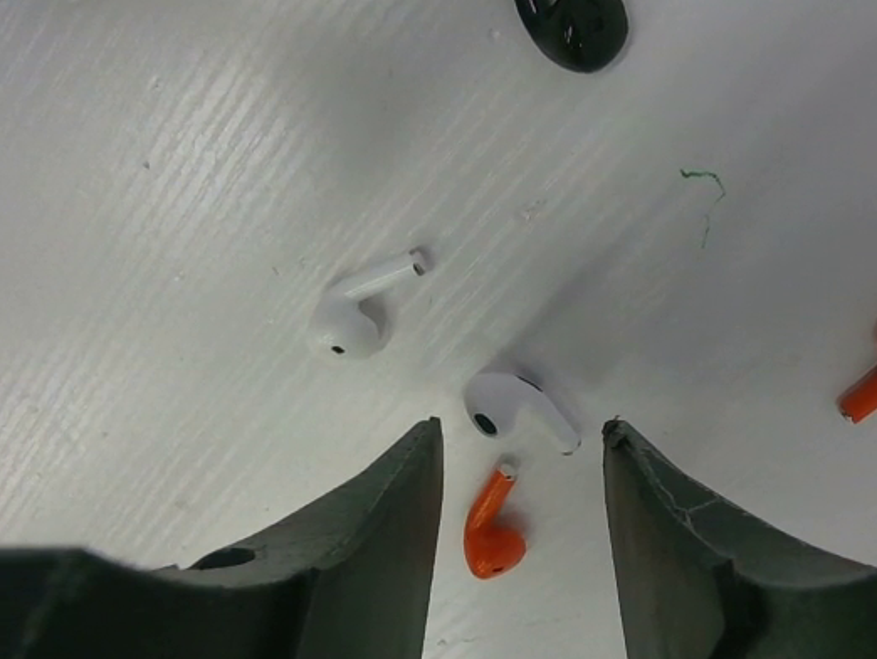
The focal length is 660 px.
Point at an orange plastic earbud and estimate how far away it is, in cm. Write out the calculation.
Location: (494, 548)
Opposite edges: (487, 485), (498, 575)
Apparent size = sqrt((498 - 487)^2 + (575 - 485)^2) = 91 px
Actual size ≈ 2.5 cm
Distance = focal length * actual size / apparent size = 660 * 2.5 / 91 = 18.1 cm
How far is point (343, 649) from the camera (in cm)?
6.6
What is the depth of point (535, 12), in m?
0.12
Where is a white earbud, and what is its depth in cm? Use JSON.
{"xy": [494, 397], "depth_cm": 15.5}
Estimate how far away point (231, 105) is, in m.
0.14
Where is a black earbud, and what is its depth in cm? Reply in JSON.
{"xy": [582, 29], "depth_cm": 12.0}
